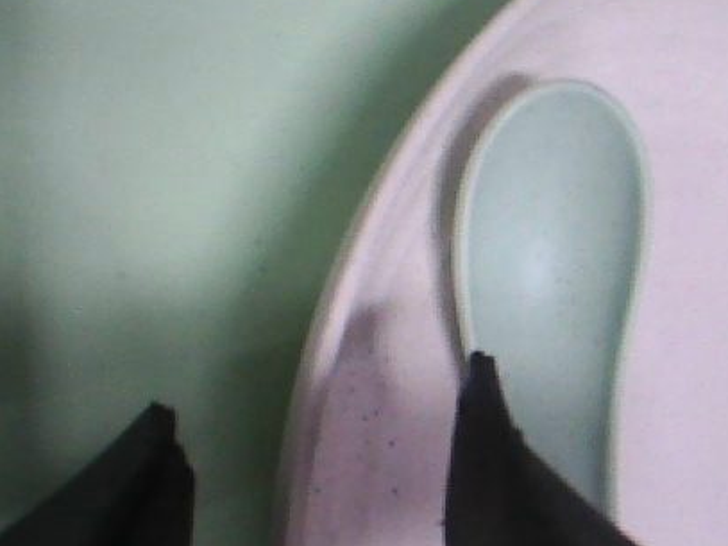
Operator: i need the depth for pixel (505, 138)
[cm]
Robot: 16.2
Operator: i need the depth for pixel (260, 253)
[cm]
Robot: 13.8
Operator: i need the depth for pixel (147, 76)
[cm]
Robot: 13.0
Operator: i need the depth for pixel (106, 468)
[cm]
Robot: 9.9
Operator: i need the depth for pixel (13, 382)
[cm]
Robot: 11.8
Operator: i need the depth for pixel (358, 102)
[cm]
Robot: 14.9
